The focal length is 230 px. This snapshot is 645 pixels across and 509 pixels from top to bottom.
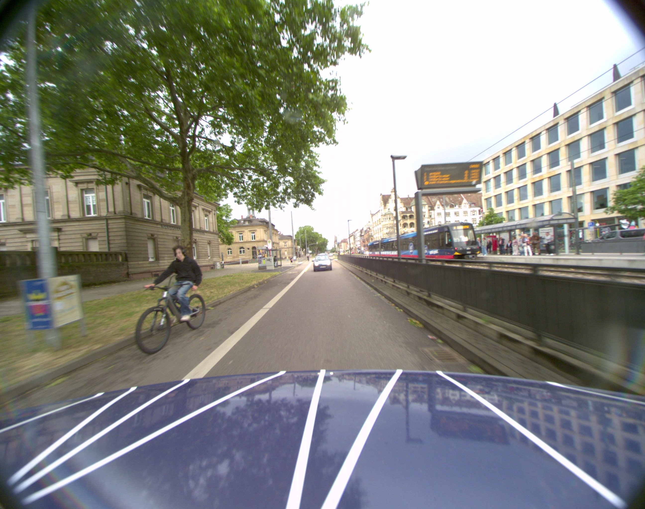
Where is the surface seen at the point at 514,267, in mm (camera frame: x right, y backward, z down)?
(12438, -14738, 663)

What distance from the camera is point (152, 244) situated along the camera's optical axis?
21083 mm

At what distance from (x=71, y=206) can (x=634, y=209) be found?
48.8 metres

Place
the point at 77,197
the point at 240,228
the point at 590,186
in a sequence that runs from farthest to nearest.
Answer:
1. the point at 240,228
2. the point at 590,186
3. the point at 77,197

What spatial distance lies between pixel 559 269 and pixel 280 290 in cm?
1461

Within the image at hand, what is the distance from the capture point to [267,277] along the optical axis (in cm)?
1675

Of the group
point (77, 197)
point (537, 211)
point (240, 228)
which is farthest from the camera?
point (240, 228)

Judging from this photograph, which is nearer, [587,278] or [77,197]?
[587,278]

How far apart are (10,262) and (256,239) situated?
49.9m

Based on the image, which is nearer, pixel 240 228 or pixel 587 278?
pixel 587 278

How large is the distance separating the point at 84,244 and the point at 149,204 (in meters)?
5.69

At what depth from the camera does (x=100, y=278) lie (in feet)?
51.6

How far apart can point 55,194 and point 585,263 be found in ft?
117

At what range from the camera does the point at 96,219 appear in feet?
57.8

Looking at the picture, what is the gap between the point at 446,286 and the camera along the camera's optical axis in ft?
15.5

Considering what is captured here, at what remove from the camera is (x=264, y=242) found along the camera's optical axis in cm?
6086

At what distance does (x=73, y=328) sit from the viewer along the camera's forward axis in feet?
14.1

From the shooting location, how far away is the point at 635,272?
964cm

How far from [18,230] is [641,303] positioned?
1303 inches

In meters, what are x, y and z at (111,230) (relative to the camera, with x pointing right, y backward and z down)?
(-16.82, -17.91, -2.12)

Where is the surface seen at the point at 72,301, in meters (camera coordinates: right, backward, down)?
(-4.83, -4.35, 0.85)

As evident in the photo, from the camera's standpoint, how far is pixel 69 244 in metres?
17.9

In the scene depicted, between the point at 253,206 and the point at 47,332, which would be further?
the point at 253,206
